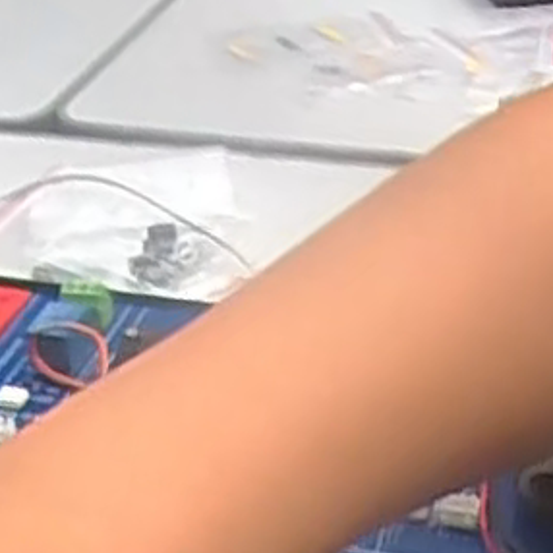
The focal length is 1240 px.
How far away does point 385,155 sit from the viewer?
1.994 ft

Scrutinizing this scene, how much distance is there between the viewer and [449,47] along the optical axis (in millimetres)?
696

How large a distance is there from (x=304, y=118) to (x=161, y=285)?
0.527ft

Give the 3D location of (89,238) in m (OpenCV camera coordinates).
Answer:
(-0.082, -0.017, 0.547)

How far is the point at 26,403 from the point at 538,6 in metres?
0.435

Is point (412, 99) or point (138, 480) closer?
point (138, 480)

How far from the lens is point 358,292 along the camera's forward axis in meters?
0.221

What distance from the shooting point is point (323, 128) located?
2.090 feet

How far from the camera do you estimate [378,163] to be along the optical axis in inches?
23.92

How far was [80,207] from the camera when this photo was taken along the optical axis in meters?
0.561

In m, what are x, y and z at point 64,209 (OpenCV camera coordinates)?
(-0.095, -0.030, 0.561)

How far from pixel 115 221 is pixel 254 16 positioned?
0.802ft

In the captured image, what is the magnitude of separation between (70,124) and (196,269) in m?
0.162

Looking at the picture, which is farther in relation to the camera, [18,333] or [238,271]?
[238,271]

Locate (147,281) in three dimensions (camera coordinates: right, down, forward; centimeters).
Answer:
(-5.4, 0.2, 52.6)

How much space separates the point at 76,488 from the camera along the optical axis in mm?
184

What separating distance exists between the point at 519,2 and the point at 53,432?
1.997 feet

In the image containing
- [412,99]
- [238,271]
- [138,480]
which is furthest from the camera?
[412,99]

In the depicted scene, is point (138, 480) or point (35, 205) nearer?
point (138, 480)

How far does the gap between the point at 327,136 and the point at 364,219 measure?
397mm

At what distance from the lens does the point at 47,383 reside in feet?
1.373

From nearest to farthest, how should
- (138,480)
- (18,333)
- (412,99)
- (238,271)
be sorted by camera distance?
(138,480) → (18,333) → (238,271) → (412,99)

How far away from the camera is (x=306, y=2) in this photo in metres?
0.756
